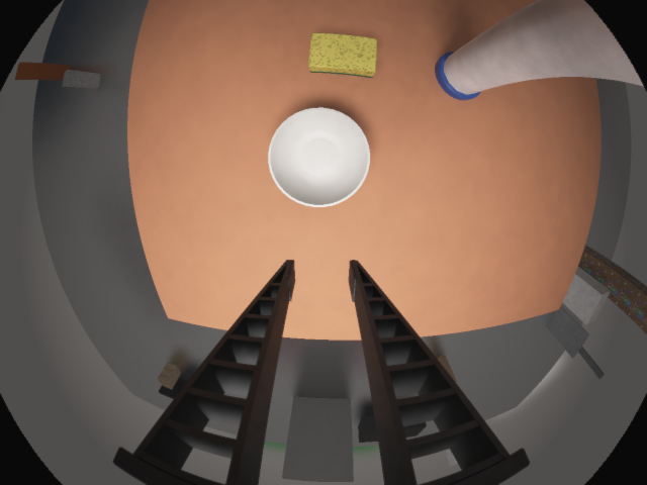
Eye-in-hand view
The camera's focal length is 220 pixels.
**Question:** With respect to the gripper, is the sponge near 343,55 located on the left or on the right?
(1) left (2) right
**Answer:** 2

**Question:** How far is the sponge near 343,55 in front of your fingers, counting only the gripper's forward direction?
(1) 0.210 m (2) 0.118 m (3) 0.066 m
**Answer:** 1

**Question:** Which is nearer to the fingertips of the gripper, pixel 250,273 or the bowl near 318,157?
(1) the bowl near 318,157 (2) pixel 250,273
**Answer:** 1

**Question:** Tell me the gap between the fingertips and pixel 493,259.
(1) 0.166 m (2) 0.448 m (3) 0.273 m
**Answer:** 2

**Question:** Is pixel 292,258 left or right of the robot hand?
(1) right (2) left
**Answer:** 2

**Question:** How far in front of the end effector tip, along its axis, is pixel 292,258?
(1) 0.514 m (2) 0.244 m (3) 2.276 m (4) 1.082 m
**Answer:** 2

